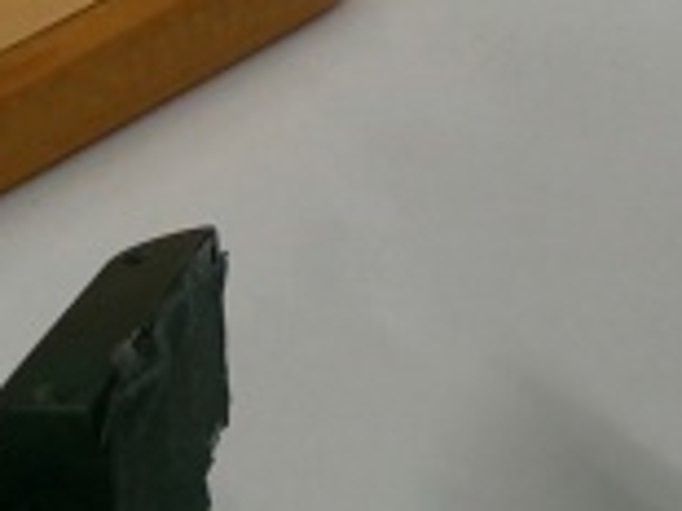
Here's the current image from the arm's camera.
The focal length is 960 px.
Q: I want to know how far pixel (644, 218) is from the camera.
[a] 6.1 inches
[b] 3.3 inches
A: a
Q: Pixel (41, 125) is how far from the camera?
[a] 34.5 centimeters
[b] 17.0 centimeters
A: b
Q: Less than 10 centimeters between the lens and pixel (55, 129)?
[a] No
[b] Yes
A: a
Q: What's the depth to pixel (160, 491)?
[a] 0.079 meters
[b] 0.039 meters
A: a
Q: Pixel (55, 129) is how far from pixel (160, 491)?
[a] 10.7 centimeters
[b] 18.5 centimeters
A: a
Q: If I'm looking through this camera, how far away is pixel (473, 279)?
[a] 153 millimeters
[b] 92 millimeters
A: a
